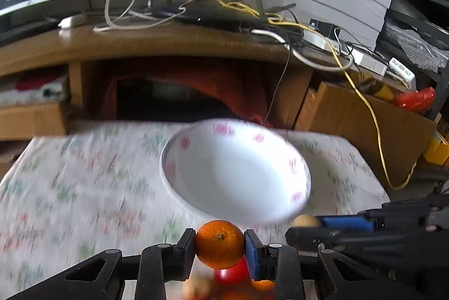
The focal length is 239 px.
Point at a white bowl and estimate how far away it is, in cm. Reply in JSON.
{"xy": [235, 182], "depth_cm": 29.5}
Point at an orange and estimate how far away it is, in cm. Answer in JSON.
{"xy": [219, 244], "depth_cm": 13.8}
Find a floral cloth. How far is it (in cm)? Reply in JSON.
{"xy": [72, 194], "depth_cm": 24.0}
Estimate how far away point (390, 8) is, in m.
0.52
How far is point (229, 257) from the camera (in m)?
0.14
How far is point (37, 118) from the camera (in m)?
0.27
